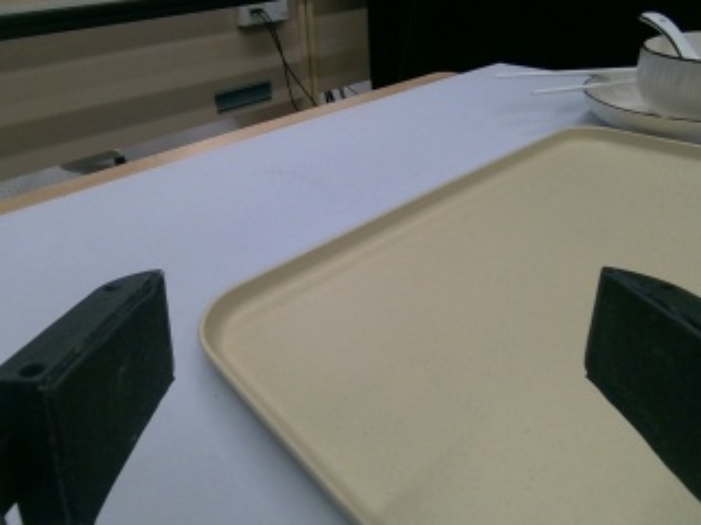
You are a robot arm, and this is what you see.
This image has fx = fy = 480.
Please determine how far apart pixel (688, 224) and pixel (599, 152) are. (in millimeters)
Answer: 120 mm
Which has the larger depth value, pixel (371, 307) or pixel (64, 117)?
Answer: pixel (64, 117)
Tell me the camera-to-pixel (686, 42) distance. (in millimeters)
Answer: 414 mm
